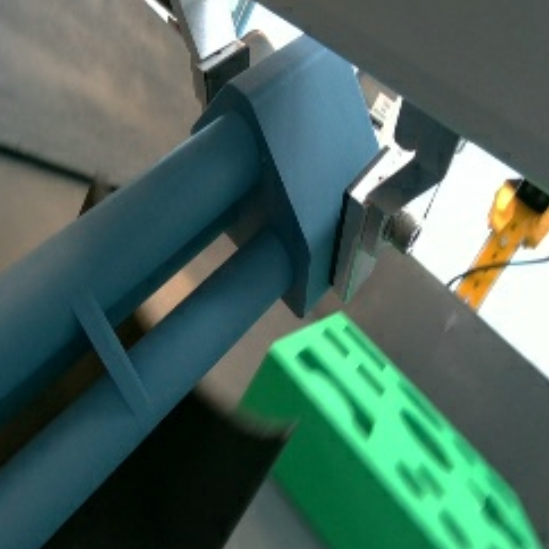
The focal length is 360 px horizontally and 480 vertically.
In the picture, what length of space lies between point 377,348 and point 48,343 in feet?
1.568

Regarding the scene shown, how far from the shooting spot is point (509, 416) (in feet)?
1.486

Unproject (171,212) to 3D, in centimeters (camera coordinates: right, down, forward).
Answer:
(-3.0, -1.4, 10.3)

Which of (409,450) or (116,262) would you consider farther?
(409,450)

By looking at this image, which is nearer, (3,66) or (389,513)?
(389,513)

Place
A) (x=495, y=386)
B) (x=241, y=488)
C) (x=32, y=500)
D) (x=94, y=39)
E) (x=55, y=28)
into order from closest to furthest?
(x=32, y=500)
(x=241, y=488)
(x=55, y=28)
(x=94, y=39)
(x=495, y=386)

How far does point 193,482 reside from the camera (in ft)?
0.412

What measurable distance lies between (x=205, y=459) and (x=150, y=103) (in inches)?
15.63

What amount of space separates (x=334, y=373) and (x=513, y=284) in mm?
2327

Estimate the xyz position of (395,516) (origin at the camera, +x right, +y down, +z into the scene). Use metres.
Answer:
(0.068, 0.101, 0.196)

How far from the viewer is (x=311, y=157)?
121 mm

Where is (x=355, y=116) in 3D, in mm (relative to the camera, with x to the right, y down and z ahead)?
(29, -43, 130)

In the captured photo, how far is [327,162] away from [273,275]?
1.39 inches

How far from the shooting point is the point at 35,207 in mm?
257

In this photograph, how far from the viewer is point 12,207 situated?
239 mm

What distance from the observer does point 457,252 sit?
6.916 ft

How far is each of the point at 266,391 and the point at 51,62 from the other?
0.985 ft

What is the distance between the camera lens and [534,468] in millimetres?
435

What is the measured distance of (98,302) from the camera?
93mm

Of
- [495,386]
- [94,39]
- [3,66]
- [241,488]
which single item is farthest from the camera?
[495,386]

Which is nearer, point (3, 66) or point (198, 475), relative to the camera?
point (198, 475)

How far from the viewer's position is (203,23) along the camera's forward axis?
13.9cm
